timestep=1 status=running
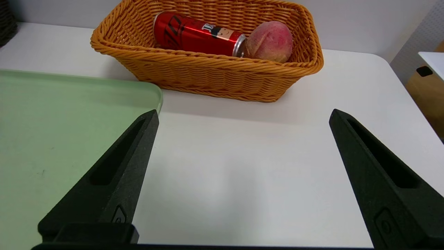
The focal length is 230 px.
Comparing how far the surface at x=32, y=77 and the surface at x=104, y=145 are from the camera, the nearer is the surface at x=104, y=145.
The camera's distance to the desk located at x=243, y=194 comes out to 25.6 cm.
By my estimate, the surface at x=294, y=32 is 37.6 cm from the camera.
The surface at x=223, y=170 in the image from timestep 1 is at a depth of 27.5 cm.
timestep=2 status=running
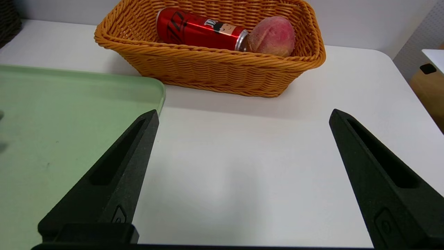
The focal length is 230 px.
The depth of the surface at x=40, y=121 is 30.1 cm.
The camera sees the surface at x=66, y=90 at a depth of 34.3 cm.
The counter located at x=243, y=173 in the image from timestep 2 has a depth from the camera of 26.9 cm.
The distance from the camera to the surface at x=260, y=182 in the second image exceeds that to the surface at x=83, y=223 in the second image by 20.1 cm.
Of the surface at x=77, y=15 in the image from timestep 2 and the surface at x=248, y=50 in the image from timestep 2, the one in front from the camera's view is the surface at x=248, y=50 in the image from timestep 2.
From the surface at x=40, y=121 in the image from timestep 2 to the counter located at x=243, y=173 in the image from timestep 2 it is 27.9 cm.
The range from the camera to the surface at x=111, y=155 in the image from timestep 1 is 9.0 cm.
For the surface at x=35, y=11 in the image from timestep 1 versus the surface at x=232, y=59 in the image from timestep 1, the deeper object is the surface at x=35, y=11 in the image from timestep 1.
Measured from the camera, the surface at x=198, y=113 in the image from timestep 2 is 33.1 cm away.
